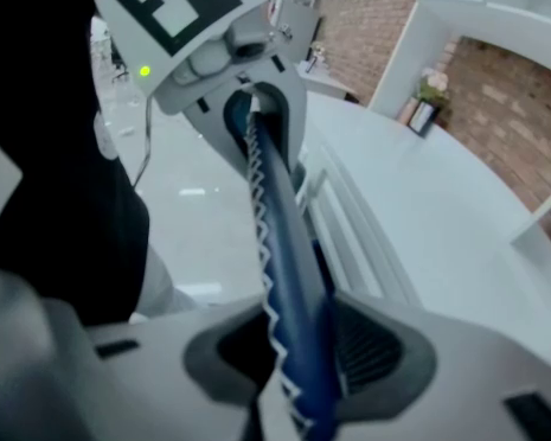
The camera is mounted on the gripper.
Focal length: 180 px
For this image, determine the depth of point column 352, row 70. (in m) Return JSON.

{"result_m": 1.091}

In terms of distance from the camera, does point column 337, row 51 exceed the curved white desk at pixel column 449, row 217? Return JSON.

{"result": true}

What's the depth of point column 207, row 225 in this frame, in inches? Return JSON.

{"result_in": 42.0}

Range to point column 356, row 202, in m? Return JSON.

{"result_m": 0.249}

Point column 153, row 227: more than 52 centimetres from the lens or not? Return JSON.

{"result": true}

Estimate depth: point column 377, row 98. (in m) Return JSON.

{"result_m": 0.577}

